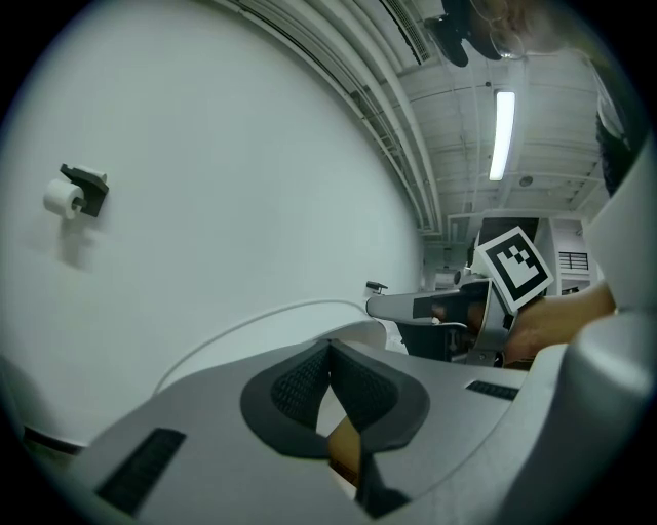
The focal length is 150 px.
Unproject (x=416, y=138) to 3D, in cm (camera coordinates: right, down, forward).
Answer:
(89.3, -123.0, 115.4)

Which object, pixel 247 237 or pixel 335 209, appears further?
pixel 335 209

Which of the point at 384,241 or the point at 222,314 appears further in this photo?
the point at 384,241

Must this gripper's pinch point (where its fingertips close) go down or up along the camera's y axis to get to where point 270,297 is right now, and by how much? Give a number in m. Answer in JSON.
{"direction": "down", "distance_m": 0.096}

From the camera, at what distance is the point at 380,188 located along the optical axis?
1.506m

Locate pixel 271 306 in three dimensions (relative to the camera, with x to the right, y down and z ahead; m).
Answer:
(-0.236, 0.187, 0.653)

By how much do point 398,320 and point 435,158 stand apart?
97.75 inches

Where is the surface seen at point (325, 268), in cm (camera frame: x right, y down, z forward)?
(0.4, 2.6, 90.8)

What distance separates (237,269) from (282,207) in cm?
34.0

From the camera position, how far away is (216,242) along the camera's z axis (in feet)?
1.582

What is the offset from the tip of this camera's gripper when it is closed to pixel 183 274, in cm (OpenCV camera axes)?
(-47.0, -1.9, 29.3)

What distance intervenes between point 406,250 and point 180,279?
252.2 centimetres

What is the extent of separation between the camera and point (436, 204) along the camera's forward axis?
2025mm

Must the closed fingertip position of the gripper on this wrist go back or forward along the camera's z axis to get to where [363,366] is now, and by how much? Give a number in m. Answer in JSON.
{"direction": "back", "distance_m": 0.038}

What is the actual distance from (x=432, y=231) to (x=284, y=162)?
326.9 cm

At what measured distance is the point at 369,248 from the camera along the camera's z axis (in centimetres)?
130.8

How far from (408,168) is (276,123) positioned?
1761mm

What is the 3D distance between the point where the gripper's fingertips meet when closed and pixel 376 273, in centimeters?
141.0

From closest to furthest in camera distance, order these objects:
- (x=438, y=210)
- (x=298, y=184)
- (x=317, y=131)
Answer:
(x=298, y=184) < (x=317, y=131) < (x=438, y=210)

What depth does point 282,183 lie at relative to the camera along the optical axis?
673mm

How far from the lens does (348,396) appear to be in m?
0.080

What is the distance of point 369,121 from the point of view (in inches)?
48.01

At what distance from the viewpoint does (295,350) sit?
8.9cm

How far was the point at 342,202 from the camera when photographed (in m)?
1.012

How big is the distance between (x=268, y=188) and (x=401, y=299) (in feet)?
2.242

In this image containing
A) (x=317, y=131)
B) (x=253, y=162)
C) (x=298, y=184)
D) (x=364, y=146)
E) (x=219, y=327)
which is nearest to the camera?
(x=219, y=327)

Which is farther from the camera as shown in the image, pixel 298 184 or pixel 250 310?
pixel 298 184
